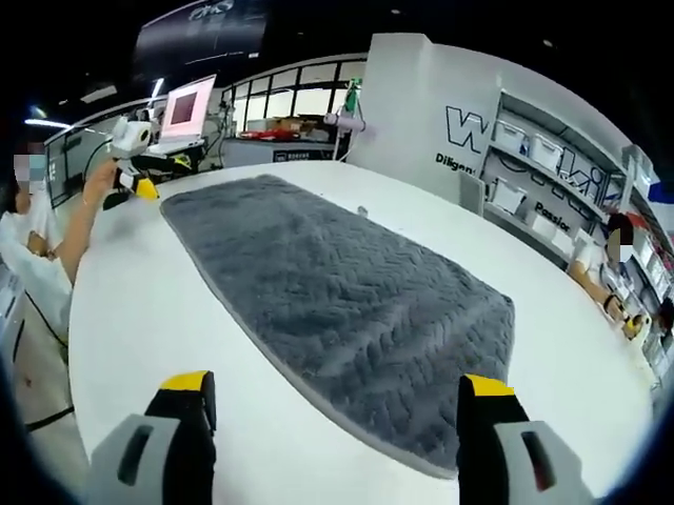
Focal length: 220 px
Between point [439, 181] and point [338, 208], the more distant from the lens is point [439, 181].
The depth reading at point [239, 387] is 5.9 in.
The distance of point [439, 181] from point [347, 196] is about 86.0 in.
